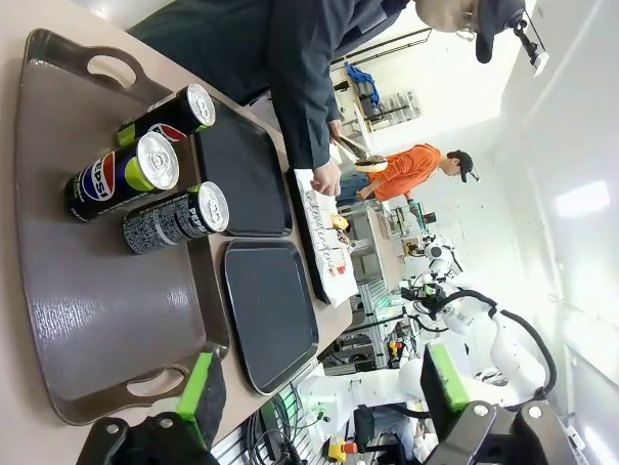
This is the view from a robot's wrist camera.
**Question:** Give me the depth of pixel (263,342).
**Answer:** 60.8 cm.

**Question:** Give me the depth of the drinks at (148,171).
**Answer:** 27.9 cm.

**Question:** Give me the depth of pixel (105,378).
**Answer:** 30.4 cm.

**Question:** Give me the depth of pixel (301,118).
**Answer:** 73.2 cm.

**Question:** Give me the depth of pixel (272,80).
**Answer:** 70.6 cm.

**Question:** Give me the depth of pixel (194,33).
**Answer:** 64.9 cm.

